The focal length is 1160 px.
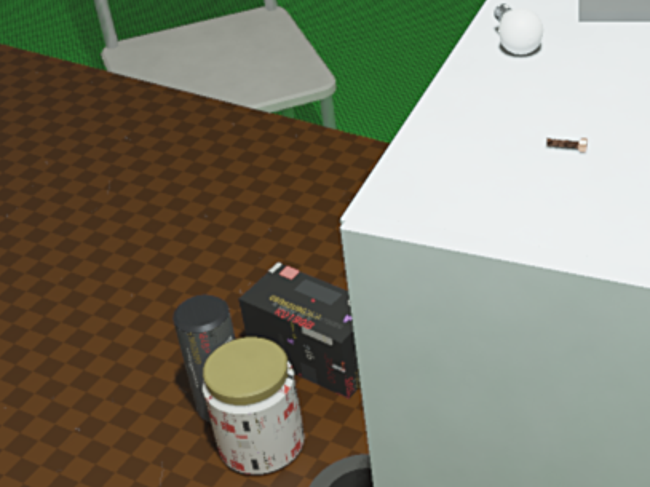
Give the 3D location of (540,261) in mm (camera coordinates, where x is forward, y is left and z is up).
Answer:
(639, -120, -10)

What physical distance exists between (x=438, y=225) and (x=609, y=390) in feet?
0.464

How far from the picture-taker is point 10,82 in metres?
1.759

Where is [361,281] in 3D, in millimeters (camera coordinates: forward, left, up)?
(702, -22, -23)

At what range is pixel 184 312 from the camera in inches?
43.79

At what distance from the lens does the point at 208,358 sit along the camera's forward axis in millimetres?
1094

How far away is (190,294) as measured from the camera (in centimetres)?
133.9

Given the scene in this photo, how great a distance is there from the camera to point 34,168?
1.574 metres

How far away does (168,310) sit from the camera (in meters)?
1.322

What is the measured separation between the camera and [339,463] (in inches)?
41.55

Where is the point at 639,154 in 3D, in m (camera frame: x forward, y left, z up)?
(0.708, -0.196, 0.056)

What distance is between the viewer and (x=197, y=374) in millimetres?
1132

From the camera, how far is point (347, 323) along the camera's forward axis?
1153 millimetres
